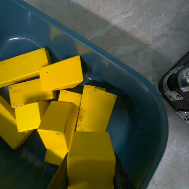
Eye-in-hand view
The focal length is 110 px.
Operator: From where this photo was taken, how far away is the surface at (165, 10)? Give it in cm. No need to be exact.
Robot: 17 cm
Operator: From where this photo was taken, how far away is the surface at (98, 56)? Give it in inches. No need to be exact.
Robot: 4 in
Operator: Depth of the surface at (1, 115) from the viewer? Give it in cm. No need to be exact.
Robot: 14 cm
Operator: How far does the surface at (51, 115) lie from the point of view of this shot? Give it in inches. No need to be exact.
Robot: 5 in
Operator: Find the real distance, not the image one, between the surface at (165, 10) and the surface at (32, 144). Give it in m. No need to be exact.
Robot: 0.27 m
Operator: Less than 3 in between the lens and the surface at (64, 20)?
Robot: no
